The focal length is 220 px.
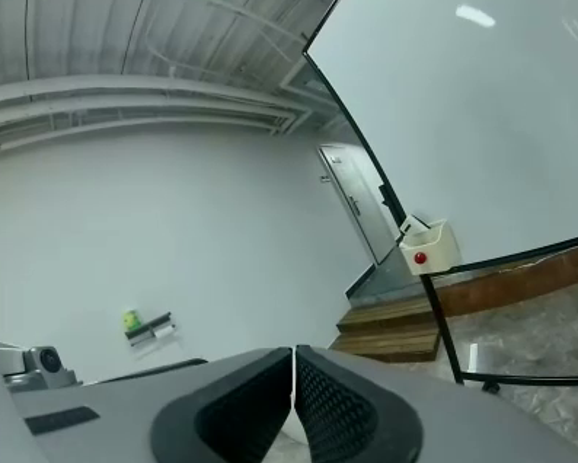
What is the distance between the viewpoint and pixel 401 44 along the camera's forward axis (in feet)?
1.40

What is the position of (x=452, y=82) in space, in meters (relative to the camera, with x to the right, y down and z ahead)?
(0.371, -0.346, 0.378)

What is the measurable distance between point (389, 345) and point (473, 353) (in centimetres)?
61.6

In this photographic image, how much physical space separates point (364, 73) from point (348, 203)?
2.52 meters

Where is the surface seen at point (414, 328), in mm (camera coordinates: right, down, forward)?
(993, 769, 1520)

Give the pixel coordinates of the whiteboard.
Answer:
[555,85]

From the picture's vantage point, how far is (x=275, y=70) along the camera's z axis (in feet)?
6.65

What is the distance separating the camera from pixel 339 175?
3.15 m

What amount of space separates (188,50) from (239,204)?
136.3 centimetres

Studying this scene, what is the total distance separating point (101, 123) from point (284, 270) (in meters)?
1.85

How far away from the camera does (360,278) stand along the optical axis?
2551 millimetres

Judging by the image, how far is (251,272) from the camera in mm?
1715

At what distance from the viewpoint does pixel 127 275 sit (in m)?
1.17

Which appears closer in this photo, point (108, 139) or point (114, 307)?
point (114, 307)

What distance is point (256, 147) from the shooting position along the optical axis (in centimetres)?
231.4

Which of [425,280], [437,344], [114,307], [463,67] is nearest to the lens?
[463,67]

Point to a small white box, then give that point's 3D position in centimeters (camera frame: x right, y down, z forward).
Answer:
(427,248), at (34.4, 4.1, 49.3)

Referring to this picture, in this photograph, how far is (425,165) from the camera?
0.51 metres

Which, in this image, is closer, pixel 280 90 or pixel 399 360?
pixel 399 360
